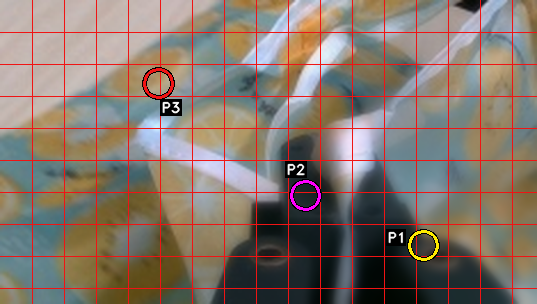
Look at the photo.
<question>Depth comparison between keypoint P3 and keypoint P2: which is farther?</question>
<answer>Keypoint P3.</answer>
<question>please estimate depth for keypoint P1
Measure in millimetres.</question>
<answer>75 millimeters.</answer>
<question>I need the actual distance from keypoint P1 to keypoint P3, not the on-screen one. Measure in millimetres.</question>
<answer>217 millimeters.</answer>
